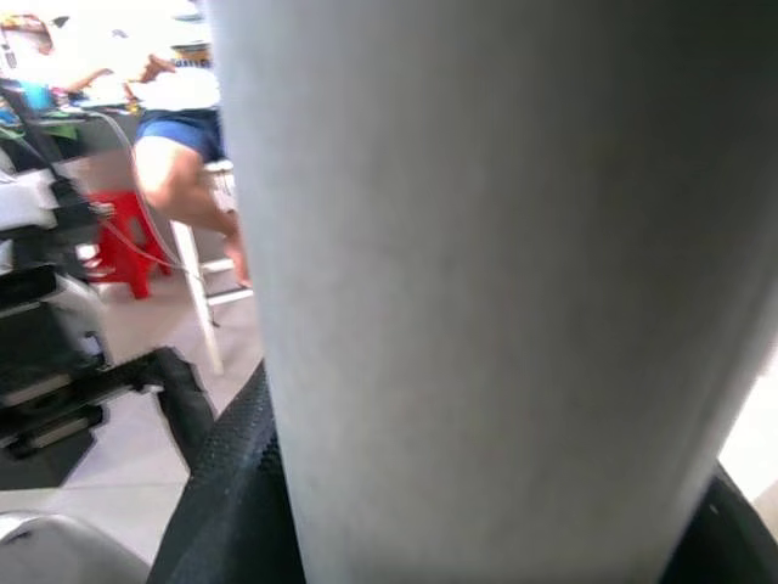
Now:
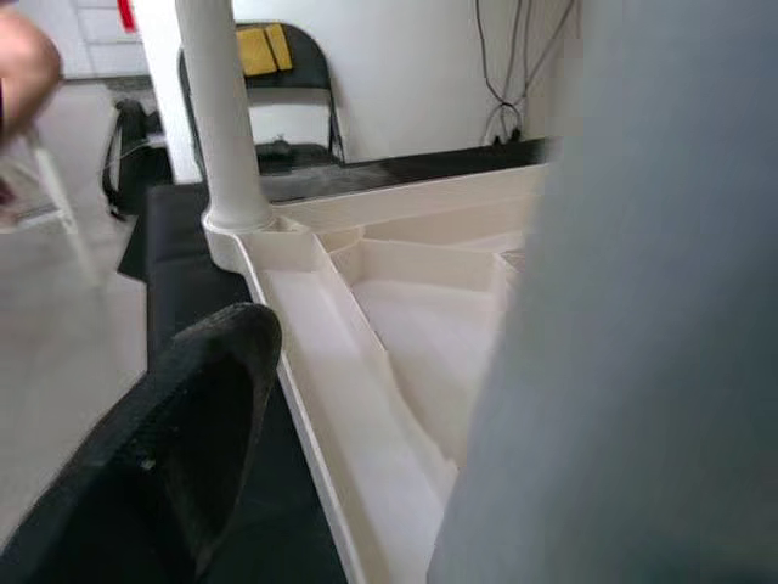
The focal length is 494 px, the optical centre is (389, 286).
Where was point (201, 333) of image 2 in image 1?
on the gripper
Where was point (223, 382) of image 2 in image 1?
on the gripper
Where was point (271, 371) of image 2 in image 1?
on the gripper
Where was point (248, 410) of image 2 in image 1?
on the gripper
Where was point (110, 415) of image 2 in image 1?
on the gripper
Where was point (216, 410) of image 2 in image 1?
on the gripper
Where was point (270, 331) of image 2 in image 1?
on the gripper
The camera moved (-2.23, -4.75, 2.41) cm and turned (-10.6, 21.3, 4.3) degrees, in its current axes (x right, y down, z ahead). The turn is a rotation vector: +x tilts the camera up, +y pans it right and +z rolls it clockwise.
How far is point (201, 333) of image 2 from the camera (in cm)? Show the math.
Same point in image 1: it moves with the camera, so can't triangulate
Estimated depth ≈ 8.2 cm
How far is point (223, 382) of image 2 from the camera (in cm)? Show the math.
Same point in image 1: it moves with the camera, so can't triangulate
Estimated depth ≈ 7.2 cm
